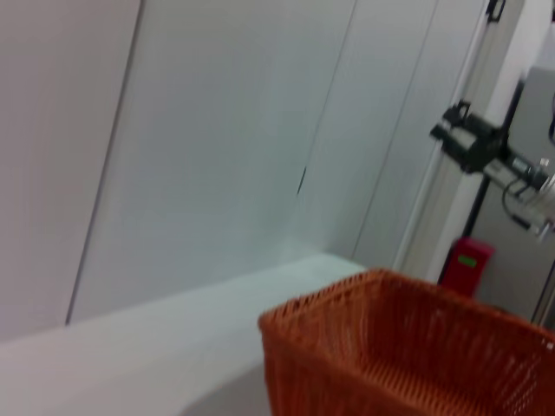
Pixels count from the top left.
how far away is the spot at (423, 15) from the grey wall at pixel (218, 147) Around 60.1 centimeters.
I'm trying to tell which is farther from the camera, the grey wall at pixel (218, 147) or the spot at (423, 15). The spot at (423, 15), by depth.
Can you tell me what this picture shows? A woven orange-red basket sits on a white surface in front of pale wall panels, with part of a mechanical gripper or arm visible at the upper right.
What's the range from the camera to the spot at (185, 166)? 61.4 centimeters, roughly.
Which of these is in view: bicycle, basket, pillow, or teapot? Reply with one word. Basket
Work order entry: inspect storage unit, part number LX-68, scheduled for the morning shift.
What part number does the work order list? The work order lists part number LX-68.
